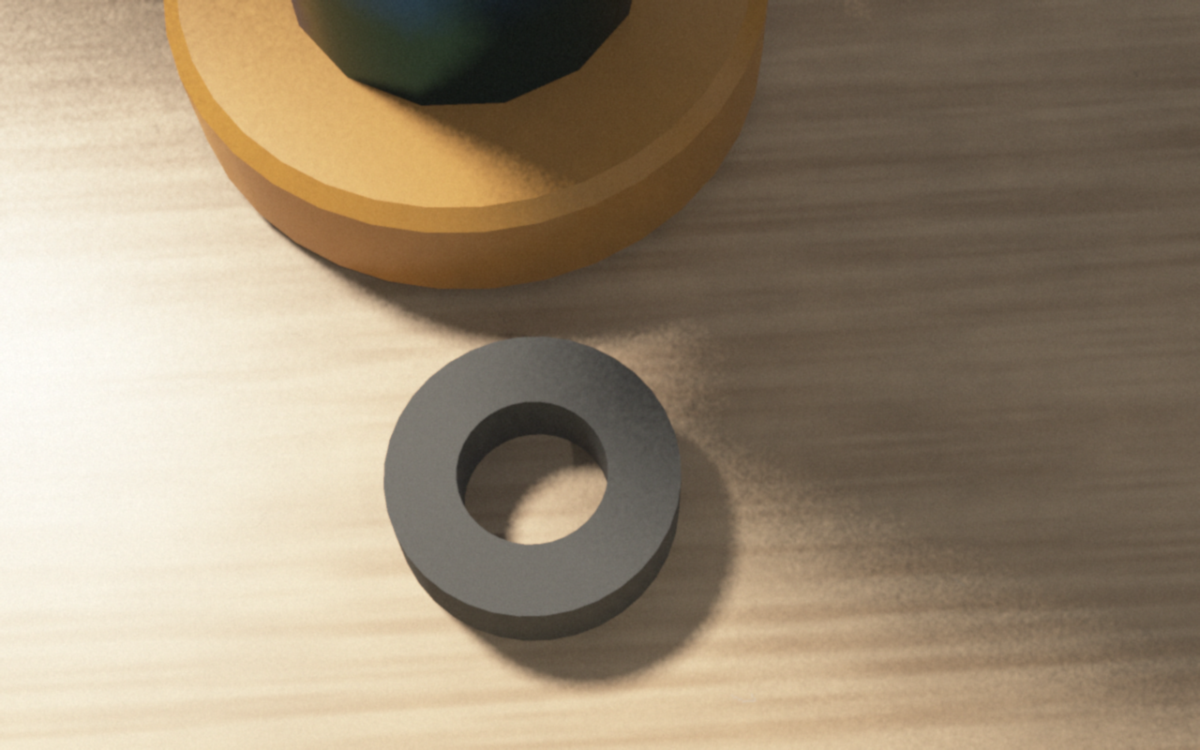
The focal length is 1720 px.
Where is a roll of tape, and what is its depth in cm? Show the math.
Pixel: (502, 412)
Endpoints: (527, 338), (538, 639)
Size in pixels = sqrt((538 - 527)**2 + (639 - 338)**2) = 301 px
Real size ~ 6.5 cm
Distance = focal length * real size / size in pixels = 1720 * 6.5 / 301 = 37.1 cm
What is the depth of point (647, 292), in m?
0.398
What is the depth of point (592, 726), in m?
0.358
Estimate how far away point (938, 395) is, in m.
0.386
